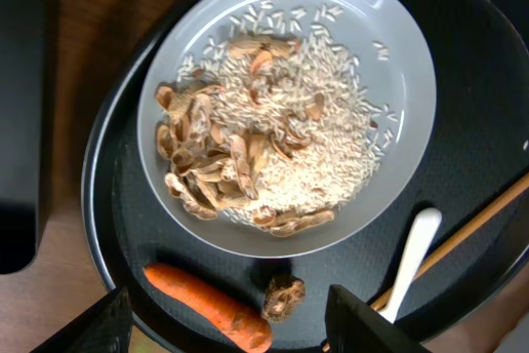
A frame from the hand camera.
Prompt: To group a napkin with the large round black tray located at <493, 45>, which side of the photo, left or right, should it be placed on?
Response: Right.

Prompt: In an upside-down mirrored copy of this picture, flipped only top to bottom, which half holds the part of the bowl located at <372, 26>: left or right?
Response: Right.

